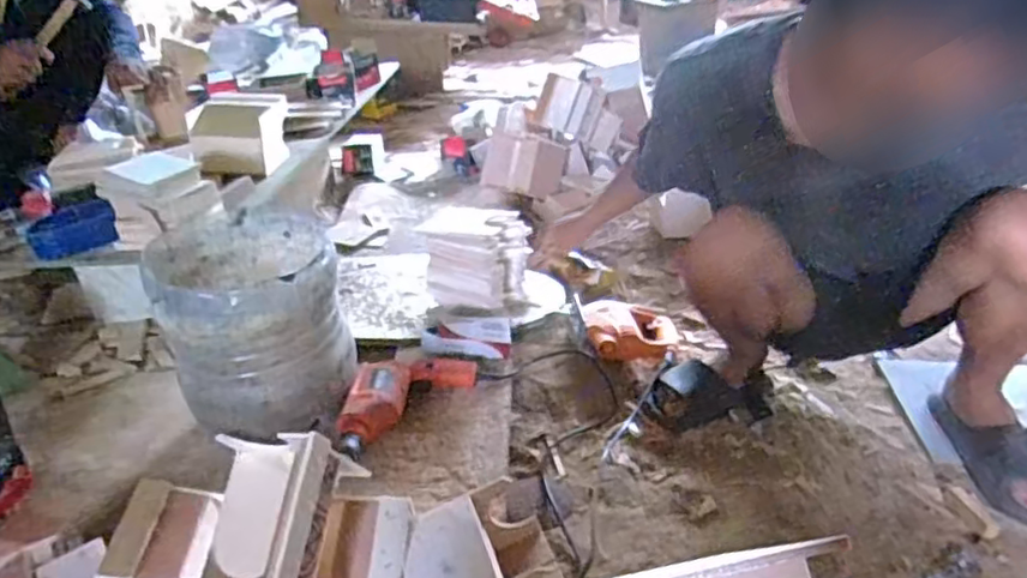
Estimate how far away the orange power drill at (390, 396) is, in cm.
107.9
